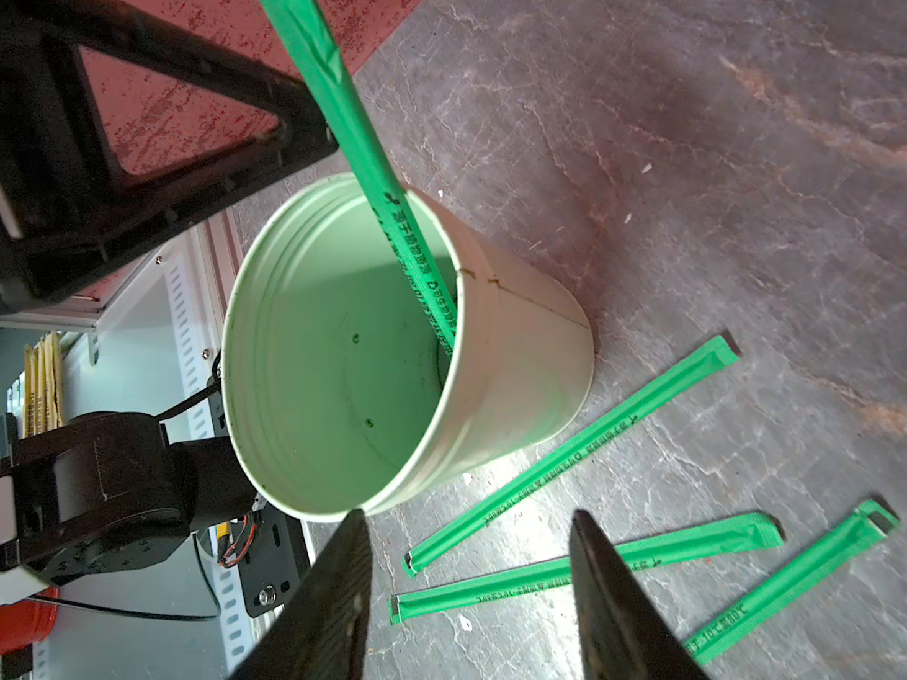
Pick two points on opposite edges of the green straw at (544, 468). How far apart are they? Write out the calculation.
Physical size ≈ 23.7 cm
Opposite edges: (404, 563), (729, 346)
Apparent size = √((729 - 404)² + (563 - 346)²) = 391 px
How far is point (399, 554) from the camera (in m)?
0.289
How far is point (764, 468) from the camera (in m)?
0.199
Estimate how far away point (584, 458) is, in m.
0.236
